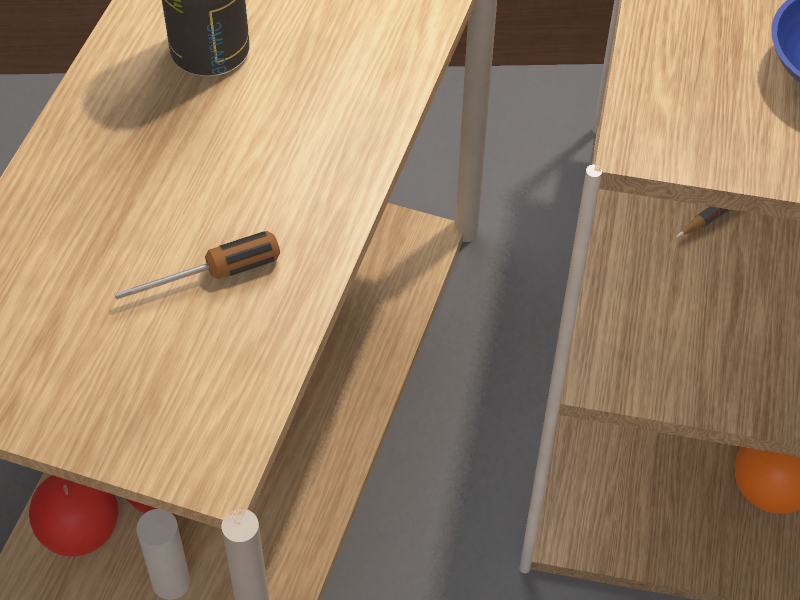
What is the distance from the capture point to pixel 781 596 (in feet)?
3.72

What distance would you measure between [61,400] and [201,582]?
0.29 m

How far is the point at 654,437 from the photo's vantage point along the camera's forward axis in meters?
1.21

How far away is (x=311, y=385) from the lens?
4.048 feet

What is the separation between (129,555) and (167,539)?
4.01 inches

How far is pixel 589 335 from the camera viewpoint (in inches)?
39.09

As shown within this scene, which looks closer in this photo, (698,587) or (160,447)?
(160,447)

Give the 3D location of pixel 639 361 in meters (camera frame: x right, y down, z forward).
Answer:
(0.151, 0.039, 0.982)

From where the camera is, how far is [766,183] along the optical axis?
2.549 ft

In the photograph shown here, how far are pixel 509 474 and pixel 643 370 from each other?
0.827ft

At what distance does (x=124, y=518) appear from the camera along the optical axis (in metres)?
1.17

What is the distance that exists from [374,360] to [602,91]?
321 mm

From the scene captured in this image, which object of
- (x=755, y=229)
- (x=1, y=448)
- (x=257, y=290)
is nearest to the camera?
(x=1, y=448)

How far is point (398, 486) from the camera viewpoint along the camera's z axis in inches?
47.11

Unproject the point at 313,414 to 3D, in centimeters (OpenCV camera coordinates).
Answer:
(-6.7, 8.9, 121.9)

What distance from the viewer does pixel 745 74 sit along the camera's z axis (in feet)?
2.69

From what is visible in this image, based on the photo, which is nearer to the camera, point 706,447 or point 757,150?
point 757,150

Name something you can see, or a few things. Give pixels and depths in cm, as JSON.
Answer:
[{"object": "cylinder", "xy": [163, 553], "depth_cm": 106.7}]
